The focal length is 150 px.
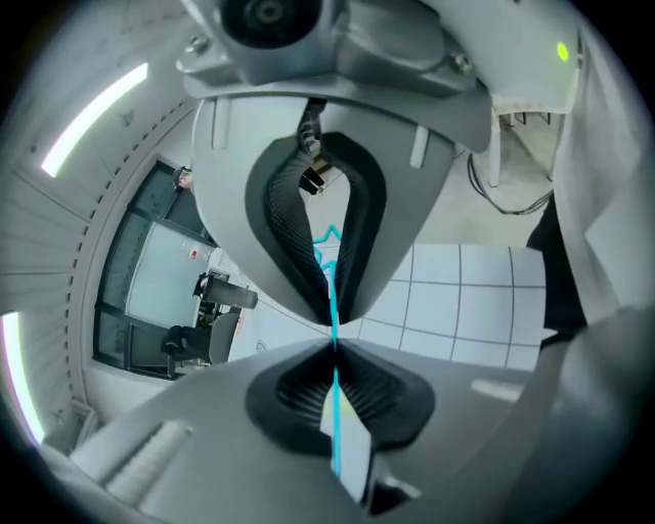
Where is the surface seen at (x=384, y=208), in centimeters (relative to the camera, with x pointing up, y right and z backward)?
(3.7, 3.7, -10.2)

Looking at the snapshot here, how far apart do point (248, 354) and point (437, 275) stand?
0.593 meters

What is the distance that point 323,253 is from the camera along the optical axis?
378mm

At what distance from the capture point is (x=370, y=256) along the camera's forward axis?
0.105 m

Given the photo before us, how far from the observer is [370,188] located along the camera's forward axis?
0.103 meters

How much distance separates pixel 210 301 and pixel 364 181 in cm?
55.7

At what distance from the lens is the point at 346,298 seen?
0.349ft

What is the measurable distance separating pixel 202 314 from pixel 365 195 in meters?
3.316

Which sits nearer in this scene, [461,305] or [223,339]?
[461,305]

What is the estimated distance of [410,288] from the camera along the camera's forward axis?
21.6 cm

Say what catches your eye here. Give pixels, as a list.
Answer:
- stick [334, 307]

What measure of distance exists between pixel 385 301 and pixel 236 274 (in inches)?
101.67

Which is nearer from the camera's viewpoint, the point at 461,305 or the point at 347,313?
the point at 347,313

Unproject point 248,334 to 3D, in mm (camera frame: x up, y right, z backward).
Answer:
(-268, -308, -494)

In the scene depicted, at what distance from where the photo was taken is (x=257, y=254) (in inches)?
4.07

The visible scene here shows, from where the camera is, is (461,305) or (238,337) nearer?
(461,305)

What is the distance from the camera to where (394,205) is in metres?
0.102

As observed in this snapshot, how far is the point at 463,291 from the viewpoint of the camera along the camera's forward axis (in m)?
0.167
